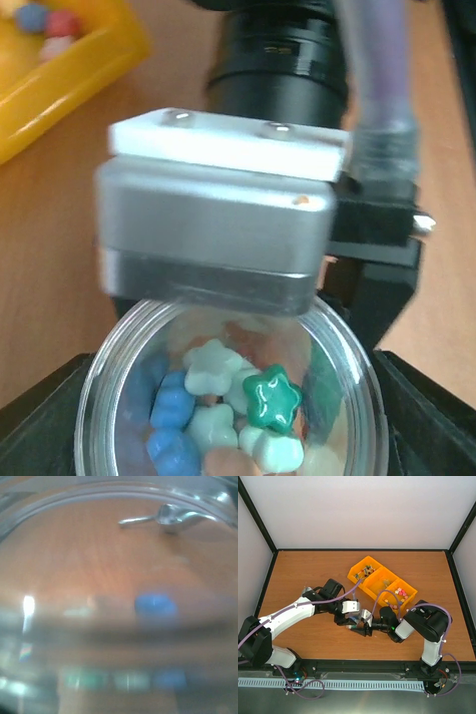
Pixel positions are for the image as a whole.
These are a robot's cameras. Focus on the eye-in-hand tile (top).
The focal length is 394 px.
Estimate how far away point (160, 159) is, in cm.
7.0
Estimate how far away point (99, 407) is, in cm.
8.6
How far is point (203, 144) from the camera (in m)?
0.069
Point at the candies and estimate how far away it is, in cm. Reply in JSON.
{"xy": [217, 421], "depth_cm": 14.4}
